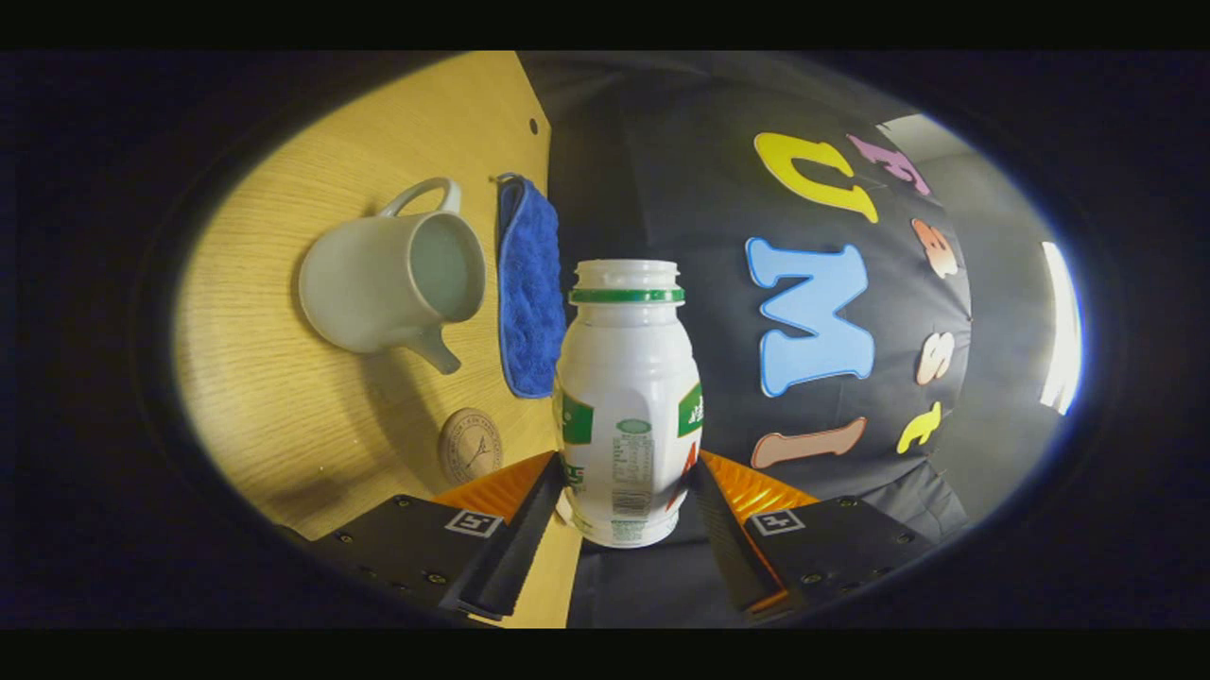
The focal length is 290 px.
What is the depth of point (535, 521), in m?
0.092
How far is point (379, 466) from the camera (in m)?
0.102
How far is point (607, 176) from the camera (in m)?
0.426
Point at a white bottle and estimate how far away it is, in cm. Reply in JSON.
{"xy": [628, 385], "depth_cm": 9.3}
